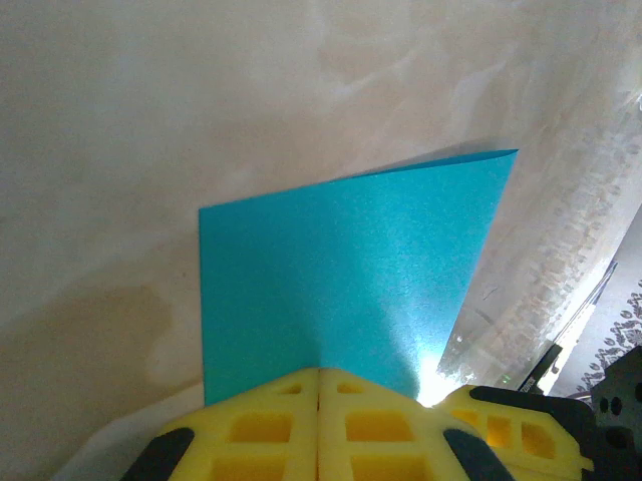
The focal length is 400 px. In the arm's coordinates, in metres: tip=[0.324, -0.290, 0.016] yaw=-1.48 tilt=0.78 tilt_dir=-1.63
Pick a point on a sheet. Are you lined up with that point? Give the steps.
Sheet: pixel (341, 271)
Spot straight below the gripper: (313, 383)
Gap right in the image ≈ 0.006 m
Gap up in the image ≈ 0.031 m
Image right, in the arm's axes = (cos(yaw), sin(yaw)) = (cos(-1.48), sin(-1.48)) = (0.091, -0.996)
Image up, in the arm's axes = (-sin(yaw), cos(yaw)) = (0.996, 0.091)
Move = gap right × image right + gap up × image up = 0.006 × (0.091, -0.996) + 0.031 × (0.996, 0.091) = (0.031, -0.003) m
Goal = tip + move = (0.324, -0.290) + (0.031, -0.003) = (0.355, -0.293) m
Distance to move = √(0.031² + (-0.003)²) = 0.031 m
Lined up (within 0.02 m)? 0.031 ≥ 0.02, so no
